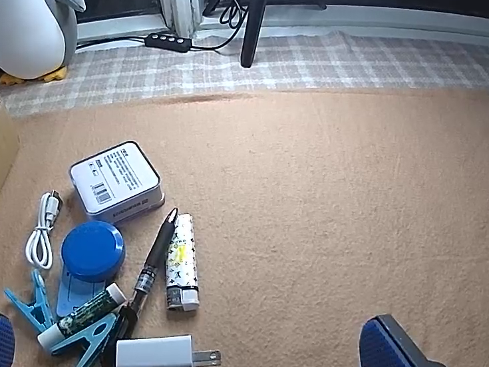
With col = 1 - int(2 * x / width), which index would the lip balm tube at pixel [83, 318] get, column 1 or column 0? column 1
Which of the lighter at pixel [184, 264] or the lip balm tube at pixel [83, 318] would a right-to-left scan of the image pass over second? the lip balm tube
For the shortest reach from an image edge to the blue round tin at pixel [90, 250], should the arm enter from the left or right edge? left
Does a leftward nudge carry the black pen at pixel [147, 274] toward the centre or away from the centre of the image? away from the centre
